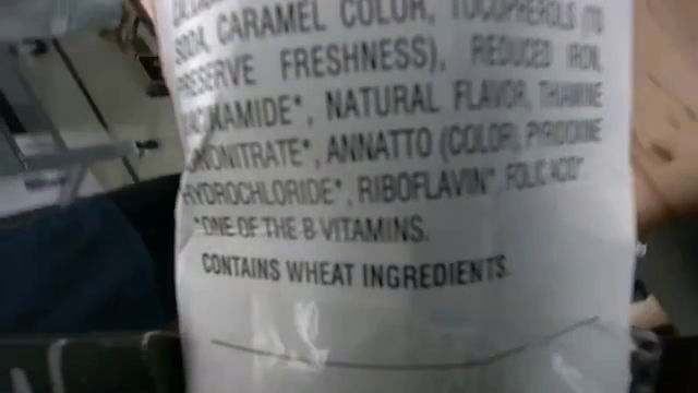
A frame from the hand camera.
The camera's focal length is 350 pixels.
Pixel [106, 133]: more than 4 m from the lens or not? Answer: No
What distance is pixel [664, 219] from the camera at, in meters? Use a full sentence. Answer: Seen from the camera, pixel [664, 219] lies at a depth of 0.24 m.
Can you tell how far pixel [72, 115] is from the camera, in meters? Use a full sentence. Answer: In this image, the depth of pixel [72, 115] is roughly 2.27 m.
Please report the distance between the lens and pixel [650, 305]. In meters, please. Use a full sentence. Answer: Seen from the camera, pixel [650, 305] lies at a depth of 0.24 m.
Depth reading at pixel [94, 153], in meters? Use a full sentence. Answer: The estimated depth of pixel [94, 153] from the camera is 1.75 m.
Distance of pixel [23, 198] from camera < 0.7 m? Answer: No
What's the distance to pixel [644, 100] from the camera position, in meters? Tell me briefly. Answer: The photo places pixel [644, 100] at a depth of 0.23 m.
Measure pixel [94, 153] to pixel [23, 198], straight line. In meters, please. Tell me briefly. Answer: distance from pixel [94, 153] to pixel [23, 198] is roughly 0.39 m
